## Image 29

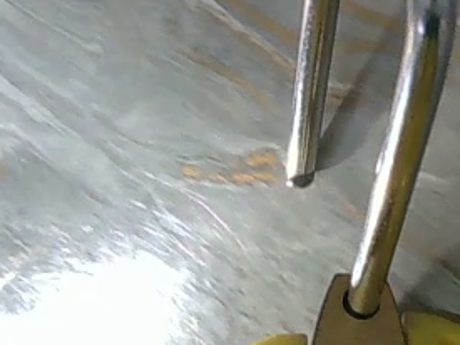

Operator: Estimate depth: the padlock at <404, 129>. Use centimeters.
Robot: Roughly 6.6 centimetres from the viewpoint.
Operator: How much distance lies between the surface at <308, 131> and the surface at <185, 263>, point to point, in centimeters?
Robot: Straight line: 4.8 centimetres.
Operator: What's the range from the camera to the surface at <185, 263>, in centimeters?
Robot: Close to 13.1 centimetres.
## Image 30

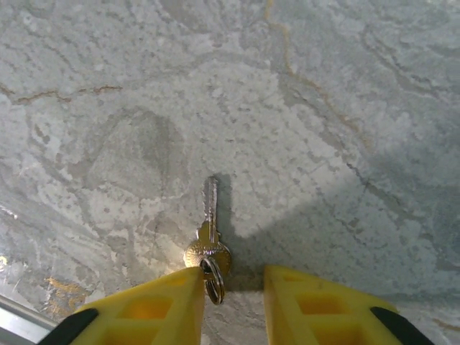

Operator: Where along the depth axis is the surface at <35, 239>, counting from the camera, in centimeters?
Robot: Depth: 10.1 centimetres.
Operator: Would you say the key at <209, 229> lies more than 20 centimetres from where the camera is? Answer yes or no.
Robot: No
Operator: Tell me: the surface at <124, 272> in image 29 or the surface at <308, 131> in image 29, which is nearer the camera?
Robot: It looks like the surface at <308, 131> in image 29 is nearer.
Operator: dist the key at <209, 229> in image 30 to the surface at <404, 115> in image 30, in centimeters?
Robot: My estimate is 6.8 centimetres.
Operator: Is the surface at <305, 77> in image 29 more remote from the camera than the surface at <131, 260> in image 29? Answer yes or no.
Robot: No
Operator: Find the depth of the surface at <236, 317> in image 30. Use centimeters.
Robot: About 9.7 centimetres.
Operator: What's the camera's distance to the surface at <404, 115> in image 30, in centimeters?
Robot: 8.2 centimetres from the camera.
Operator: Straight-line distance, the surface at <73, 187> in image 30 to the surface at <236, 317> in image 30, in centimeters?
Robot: I'd say 7.2 centimetres.
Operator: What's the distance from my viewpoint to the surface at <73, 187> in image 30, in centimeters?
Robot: It's 9.6 centimetres away.
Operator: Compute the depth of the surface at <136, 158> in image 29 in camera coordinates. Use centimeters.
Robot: Roughly 12.8 centimetres.
